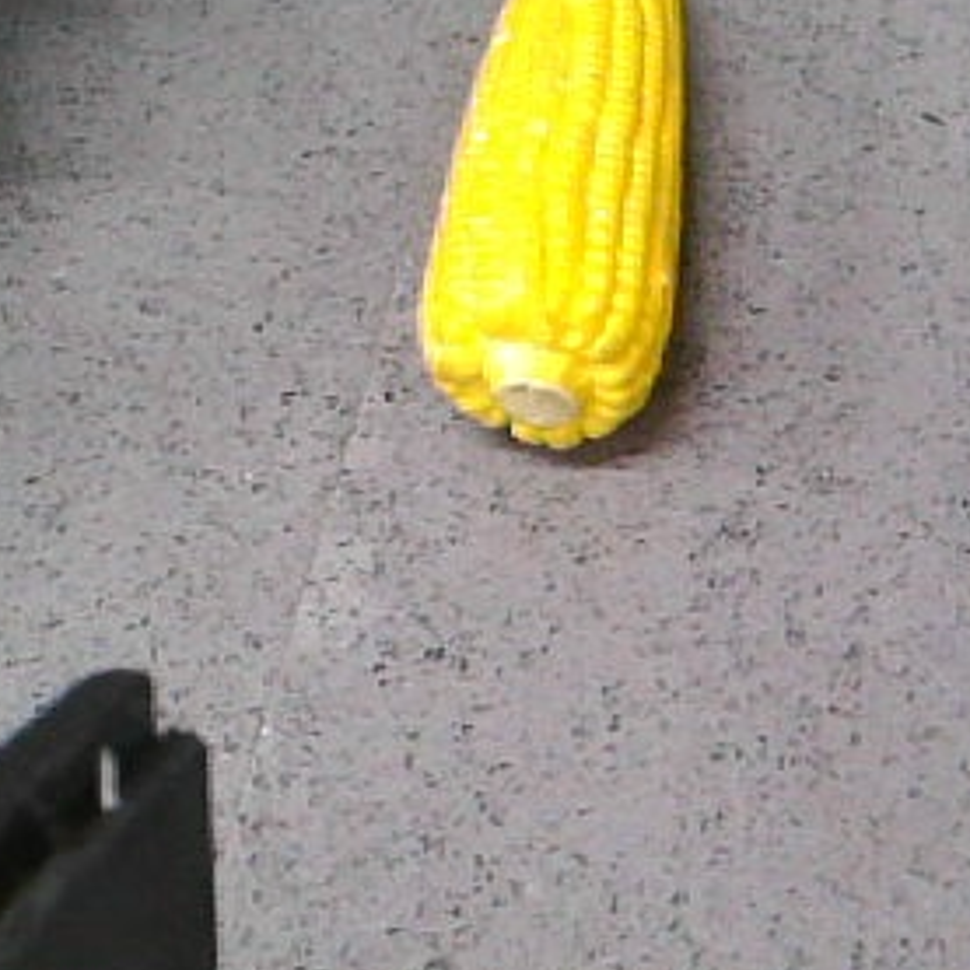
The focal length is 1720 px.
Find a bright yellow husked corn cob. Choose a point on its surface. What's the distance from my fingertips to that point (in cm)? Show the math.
Where the fingertips would meet: at (704, 783), depth ≈ 11.7 cm
Bright yellow husked corn cob: at (544, 316), depth ≈ 33.6 cm
Forward = object depth − fingertip depth = 33.6 − 11.7 = 21.9 cm
Right of the fingertips ≈ -2.6 cm
Down from the fingertips ≈ -3.1 cm
Straight-line distance = √(forward² + right² + down²) = √(21.9² + (-2.6)² + (-3.1)²) = 22.3 cm
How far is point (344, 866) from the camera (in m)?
0.306
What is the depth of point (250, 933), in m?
0.299
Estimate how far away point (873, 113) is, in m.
0.437
